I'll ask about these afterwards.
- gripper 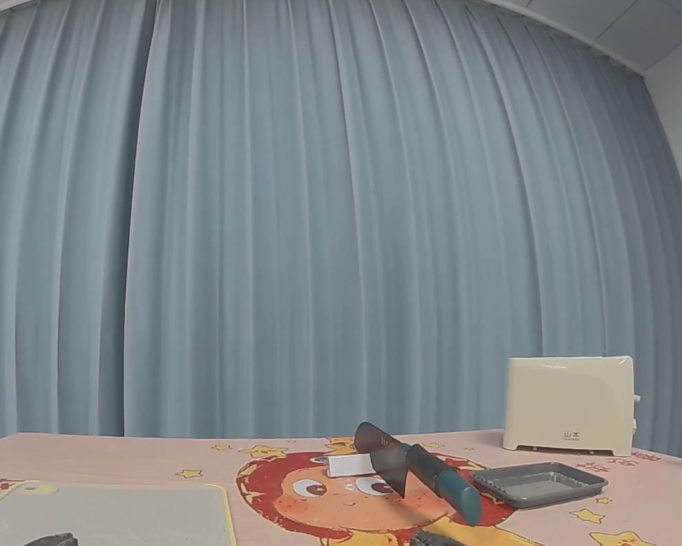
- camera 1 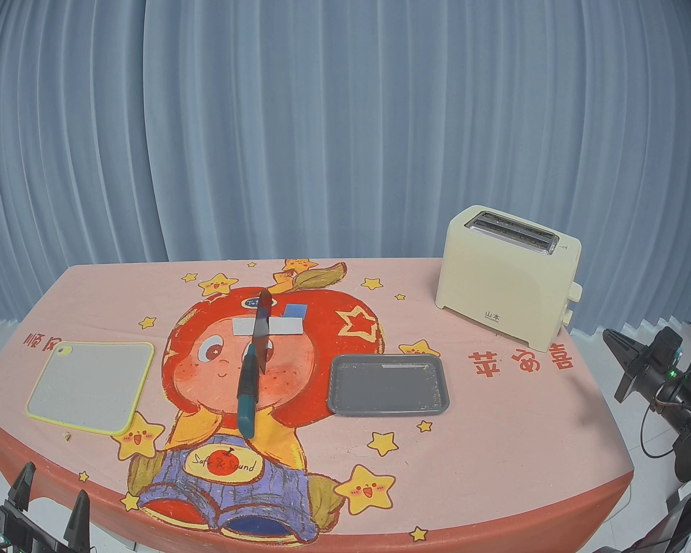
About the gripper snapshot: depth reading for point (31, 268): 972 millimetres
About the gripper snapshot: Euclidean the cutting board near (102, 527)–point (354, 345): 1019 millimetres
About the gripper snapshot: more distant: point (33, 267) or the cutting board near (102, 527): point (33, 267)
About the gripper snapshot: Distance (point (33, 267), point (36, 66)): 1048 millimetres
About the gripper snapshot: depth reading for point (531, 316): 1422 millimetres
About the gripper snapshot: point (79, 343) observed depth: 946 millimetres
